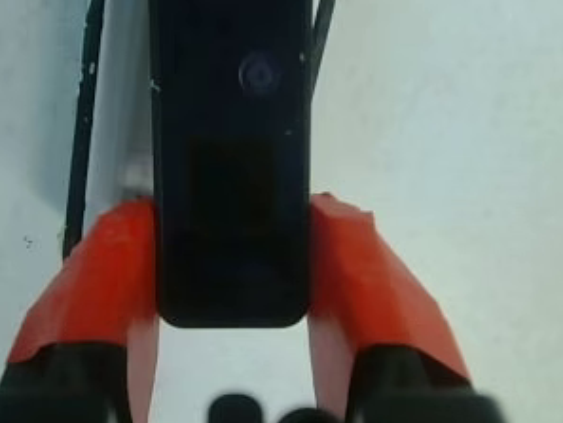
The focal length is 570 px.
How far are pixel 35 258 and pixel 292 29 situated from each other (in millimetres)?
90

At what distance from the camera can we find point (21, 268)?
14.5 cm

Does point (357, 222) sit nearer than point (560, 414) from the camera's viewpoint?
Yes

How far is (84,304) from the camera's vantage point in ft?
0.261

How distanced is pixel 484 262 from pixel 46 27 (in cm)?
13.2

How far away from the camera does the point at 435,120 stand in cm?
15.3

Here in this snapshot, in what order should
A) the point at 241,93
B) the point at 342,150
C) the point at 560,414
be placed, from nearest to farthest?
the point at 241,93, the point at 342,150, the point at 560,414

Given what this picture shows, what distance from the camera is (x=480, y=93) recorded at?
0.504 ft

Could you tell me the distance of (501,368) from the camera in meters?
0.183

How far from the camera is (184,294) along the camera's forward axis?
0.111m

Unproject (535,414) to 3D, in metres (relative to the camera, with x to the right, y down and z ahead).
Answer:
(0.084, 0.068, 0.192)

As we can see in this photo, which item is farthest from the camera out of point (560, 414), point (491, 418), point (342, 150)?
point (560, 414)

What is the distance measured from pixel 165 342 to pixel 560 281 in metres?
0.119

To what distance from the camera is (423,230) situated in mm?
162

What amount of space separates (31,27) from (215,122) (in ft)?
0.184

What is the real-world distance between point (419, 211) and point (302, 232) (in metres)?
0.060

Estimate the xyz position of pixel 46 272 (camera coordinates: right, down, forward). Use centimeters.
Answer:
(-6.3, 1.6, 14.6)

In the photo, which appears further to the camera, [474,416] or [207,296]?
[207,296]

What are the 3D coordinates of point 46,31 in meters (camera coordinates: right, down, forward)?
(-0.054, -0.041, 0.129)

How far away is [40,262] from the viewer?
0.145m

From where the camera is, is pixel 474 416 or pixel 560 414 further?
pixel 560 414

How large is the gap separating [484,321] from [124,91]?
0.125m

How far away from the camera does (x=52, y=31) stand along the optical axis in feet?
0.423
